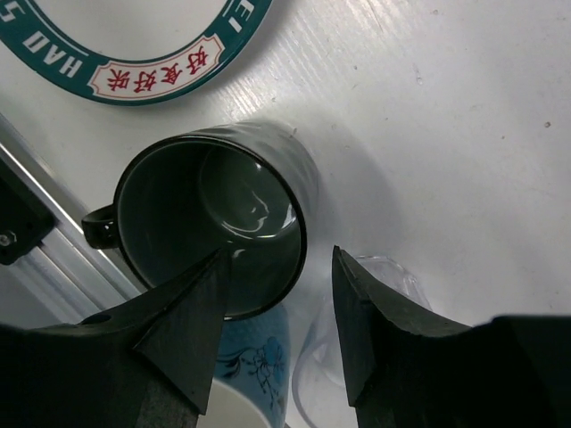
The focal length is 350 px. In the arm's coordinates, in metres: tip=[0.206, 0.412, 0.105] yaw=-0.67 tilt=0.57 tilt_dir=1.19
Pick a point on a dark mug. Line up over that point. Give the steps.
Dark mug: at (235, 186)
Where the gripper would land: (307, 203)
Offset right in the image ≈ -0.051 m
Offset up in the image ≈ 0.006 m
Image right, in the arm's axes = (cos(yaw), sin(yaw)) = (cos(-0.67), sin(-0.67)) = (0.784, -0.621)
Image up, in the arm's axes = (-sin(yaw), cos(yaw)) = (0.621, 0.784)
Move = offset right × image right + offset up × image up = -0.051 × (0.784, -0.621) + 0.006 × (0.621, 0.784) = (-0.036, 0.036) m
Goal = tip + move = (0.206, 0.412) + (-0.036, 0.036) = (0.170, 0.448) m
Length of the move = √((-0.036)² + 0.036²) = 0.051 m
Lined up before the move (within 0.02 m)? 0.051 ≥ 0.02, so no
